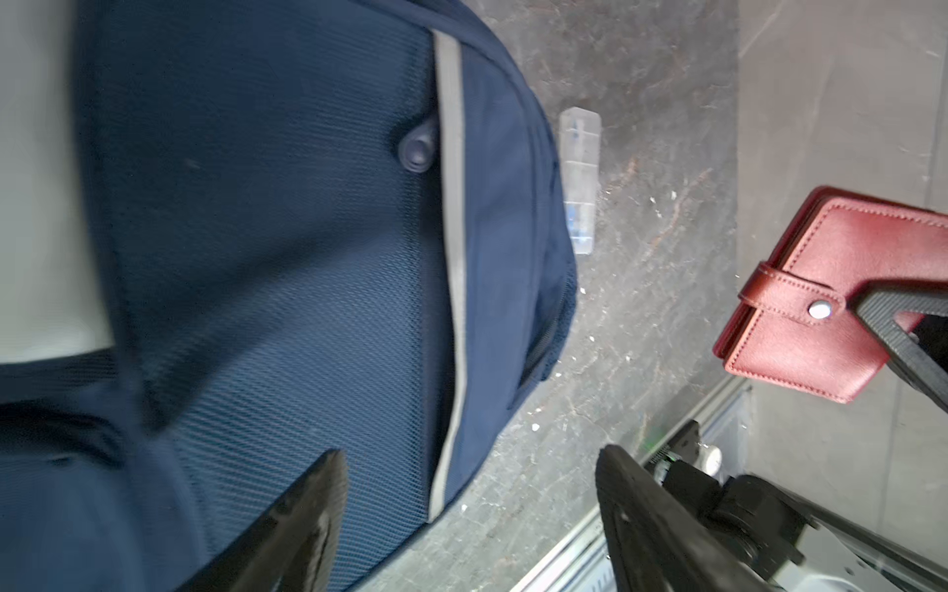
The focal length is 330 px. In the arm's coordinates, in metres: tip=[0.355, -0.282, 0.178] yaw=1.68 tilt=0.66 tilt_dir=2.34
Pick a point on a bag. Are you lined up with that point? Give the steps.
Bag: pixel (340, 299)
Going straight down, the gripper lands at: (396, 393)
Offset right in the picture ≈ -0.022 m
Offset up in the picture ≈ 0.042 m
Picture right, in the arm's axes = (cos(yaw), sin(yaw)) = (cos(1.68), sin(1.68)) = (-0.109, 0.994)
Picture up, in the arm's axes = (-sin(yaw), cos(yaw)) = (-0.994, -0.109)
Move = offset right × picture right + offset up × picture up = -0.022 × (-0.109, 0.994) + 0.042 × (-0.994, -0.109) = (-0.039, -0.026) m
Goal = tip + move = (0.355, -0.282) + (-0.039, -0.026) = (0.316, -0.308) m
Distance to move = √((-0.039)² + (-0.026)²) = 0.047 m
Lined up (within 0.02 m)? 0.047 ≥ 0.02, so no
